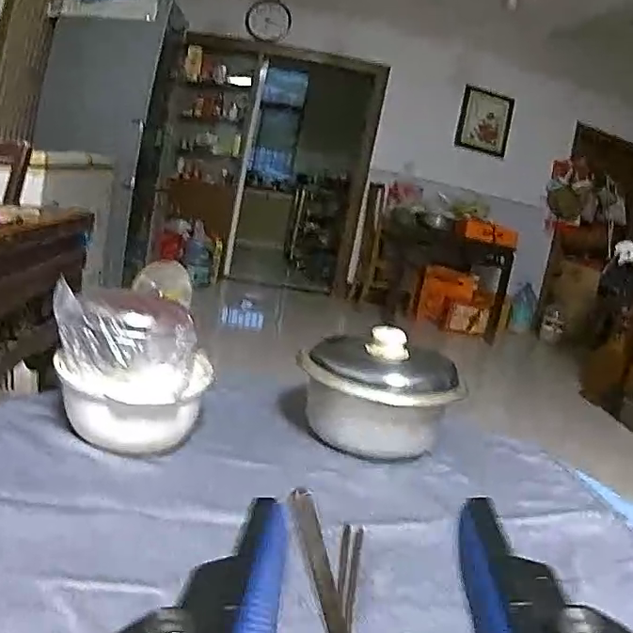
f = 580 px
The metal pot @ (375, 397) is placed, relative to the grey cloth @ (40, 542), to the right in this shot.
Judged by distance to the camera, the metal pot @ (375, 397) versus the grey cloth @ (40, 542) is farther.
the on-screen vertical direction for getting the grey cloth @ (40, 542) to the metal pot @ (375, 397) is up
